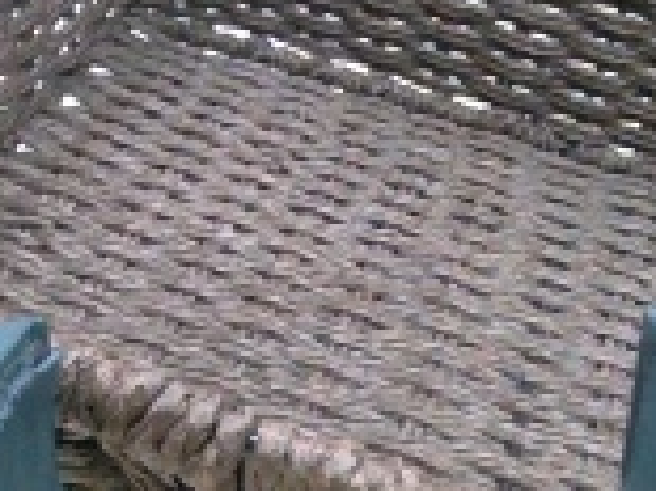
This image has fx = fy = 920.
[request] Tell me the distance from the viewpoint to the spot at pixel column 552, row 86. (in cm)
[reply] The camera is 34.7 centimetres from the spot at pixel column 552, row 86.
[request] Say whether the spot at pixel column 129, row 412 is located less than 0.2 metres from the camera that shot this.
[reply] Yes.
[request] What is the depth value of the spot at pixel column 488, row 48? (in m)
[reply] Close to 0.347 metres.
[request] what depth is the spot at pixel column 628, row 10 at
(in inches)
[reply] The spot at pixel column 628, row 10 sits about 12.9 inches away.
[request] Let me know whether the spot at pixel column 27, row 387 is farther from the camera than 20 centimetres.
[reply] No.
